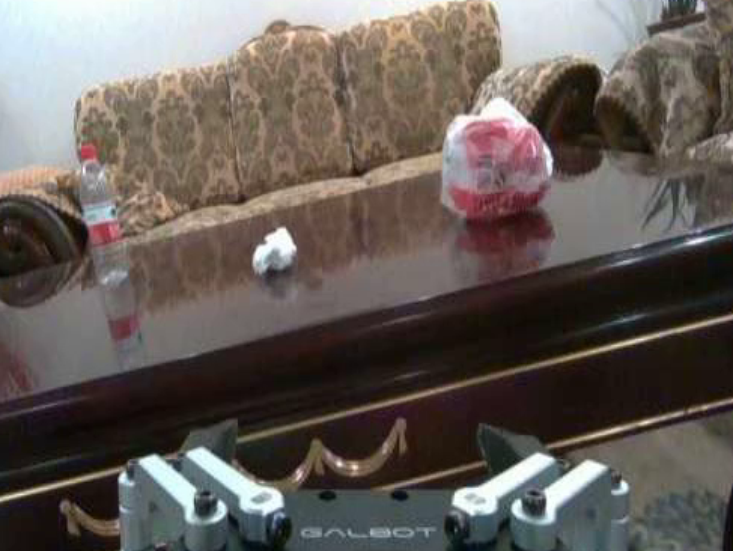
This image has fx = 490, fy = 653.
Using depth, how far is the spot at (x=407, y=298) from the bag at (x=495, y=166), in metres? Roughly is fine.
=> 0.28
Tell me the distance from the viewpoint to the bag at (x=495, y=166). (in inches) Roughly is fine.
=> 30
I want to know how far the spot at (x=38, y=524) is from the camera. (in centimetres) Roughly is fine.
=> 56
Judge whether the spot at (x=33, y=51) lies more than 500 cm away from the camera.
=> No.
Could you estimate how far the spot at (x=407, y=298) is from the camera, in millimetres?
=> 556
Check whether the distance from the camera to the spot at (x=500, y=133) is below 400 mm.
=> No.
